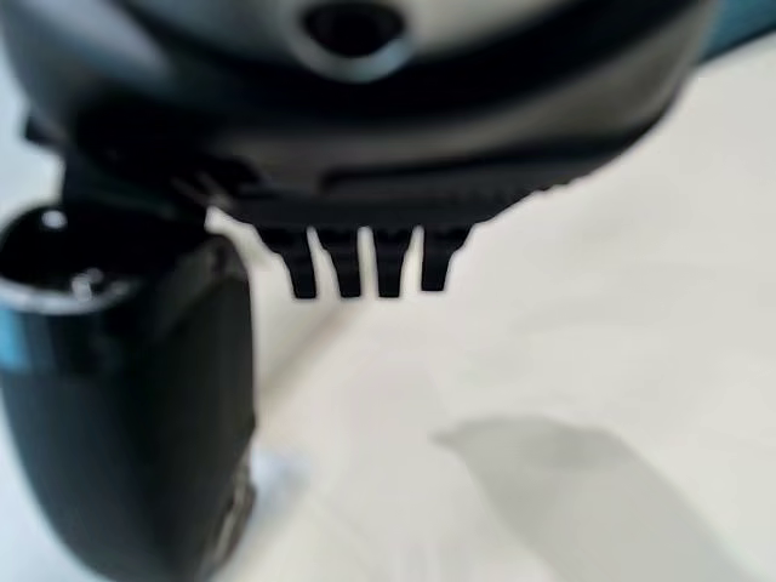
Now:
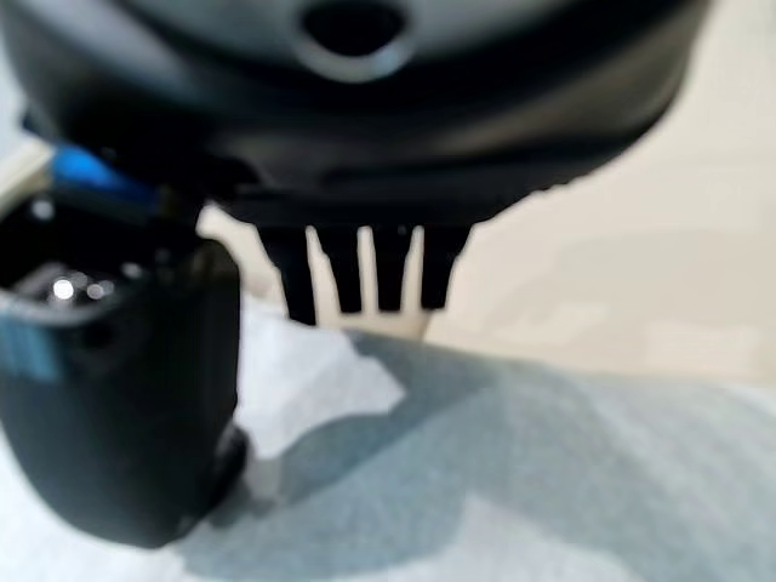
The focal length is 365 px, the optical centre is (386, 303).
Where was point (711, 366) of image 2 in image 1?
[350, 482]
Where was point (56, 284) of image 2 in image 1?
on the gripper
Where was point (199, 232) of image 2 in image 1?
on the gripper
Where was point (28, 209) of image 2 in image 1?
on the gripper
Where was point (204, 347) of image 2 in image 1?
on the gripper
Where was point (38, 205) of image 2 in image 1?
on the gripper
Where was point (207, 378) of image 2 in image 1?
on the gripper
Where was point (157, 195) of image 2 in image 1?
on the gripper
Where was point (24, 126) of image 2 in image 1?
on the gripper
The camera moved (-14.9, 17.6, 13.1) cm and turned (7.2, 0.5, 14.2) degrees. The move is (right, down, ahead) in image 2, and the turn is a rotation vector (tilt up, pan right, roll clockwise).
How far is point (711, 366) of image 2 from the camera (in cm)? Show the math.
In image 1: (350, 482)
Lens distortion: small
With the camera's turn undone = (350, 482) rotated by (-7.2, -0.5, -14.2) degrees = (398, 547)
Parallax in x = 398 - 711 = -313 px
Pixels from centre = 398 - 386 = 12 px
Depth = (focal length * move right - pixels from centre * move ahead) / parallax = (365 * (-14.9) - 12 * 13.1) / (-313) = (-5438.5 - 157.2) / (-313) = -5595.7 / (-313) = 17.9 cm
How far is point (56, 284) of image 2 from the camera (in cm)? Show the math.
In image 1: it moves with the camera, so can't triangulate
Estimated depth ~ 5.8 cm
